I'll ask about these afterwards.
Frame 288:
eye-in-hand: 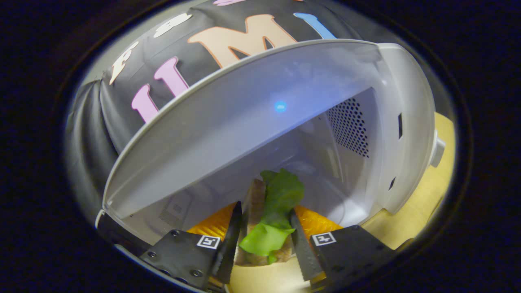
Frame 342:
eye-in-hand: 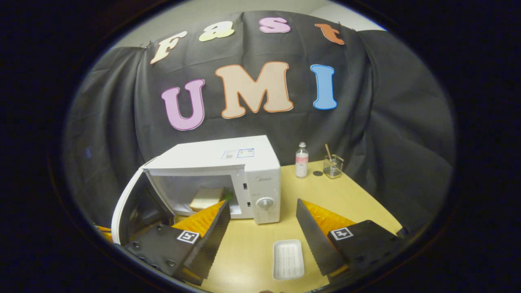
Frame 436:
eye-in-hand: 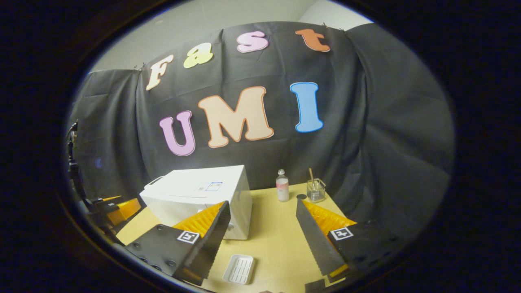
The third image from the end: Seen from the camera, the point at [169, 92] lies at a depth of 33.9 centimeters.
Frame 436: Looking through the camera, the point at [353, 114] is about 58.9 centimeters away.
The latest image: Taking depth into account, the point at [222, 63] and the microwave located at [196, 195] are 75.1 centimeters apart.
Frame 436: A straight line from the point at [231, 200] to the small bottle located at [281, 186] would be 32.1 centimeters long.
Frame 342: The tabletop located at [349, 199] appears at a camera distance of 40.6 centimeters.
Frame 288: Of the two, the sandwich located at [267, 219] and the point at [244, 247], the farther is the sandwich located at [267, 219].
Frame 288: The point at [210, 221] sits 8.3 centimeters from the camera.
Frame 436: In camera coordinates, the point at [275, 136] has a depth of 66.9 centimeters.
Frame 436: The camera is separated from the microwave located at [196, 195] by 35.2 centimeters.
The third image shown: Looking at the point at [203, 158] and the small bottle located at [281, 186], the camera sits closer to the small bottle located at [281, 186].
